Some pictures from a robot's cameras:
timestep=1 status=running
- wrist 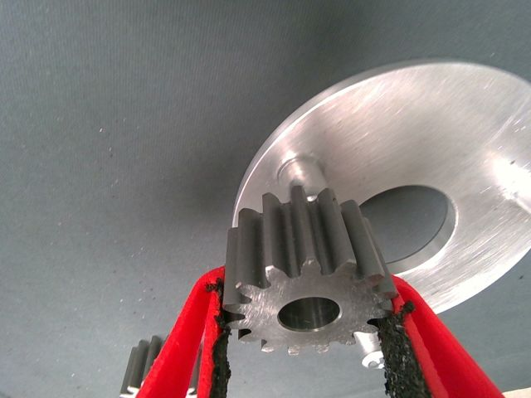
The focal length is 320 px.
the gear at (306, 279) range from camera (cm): 7
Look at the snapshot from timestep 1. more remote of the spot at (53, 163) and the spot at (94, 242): spot at (94, 242)
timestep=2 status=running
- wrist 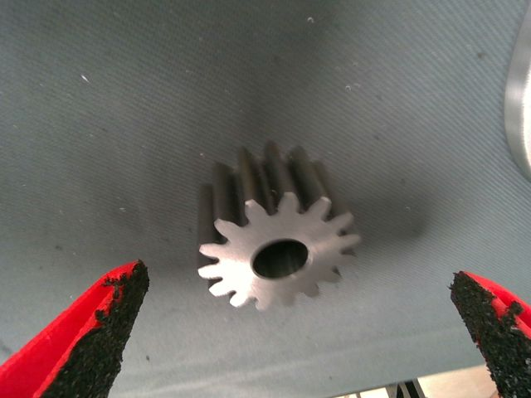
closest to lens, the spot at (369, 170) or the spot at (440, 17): spot at (440, 17)
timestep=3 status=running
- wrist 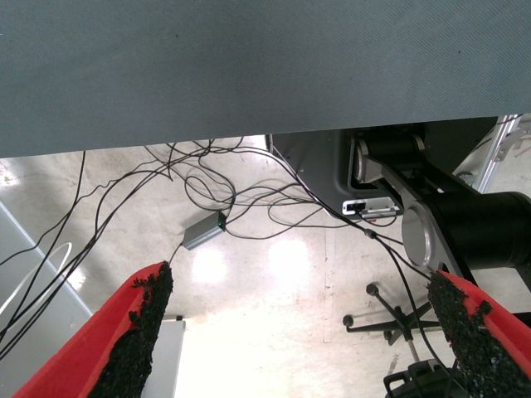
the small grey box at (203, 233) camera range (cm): 138
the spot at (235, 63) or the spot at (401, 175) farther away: spot at (401, 175)
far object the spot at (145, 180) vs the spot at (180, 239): spot at (180, 239)
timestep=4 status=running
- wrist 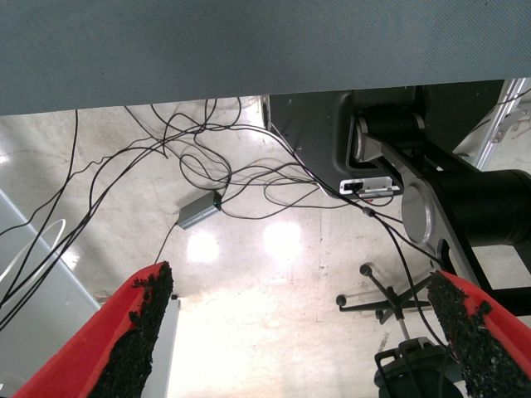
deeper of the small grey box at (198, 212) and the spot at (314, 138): small grey box at (198, 212)
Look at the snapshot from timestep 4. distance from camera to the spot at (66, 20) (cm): 16
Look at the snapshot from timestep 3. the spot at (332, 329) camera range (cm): 217
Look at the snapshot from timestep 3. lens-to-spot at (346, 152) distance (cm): 90
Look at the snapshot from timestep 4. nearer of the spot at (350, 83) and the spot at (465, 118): spot at (350, 83)
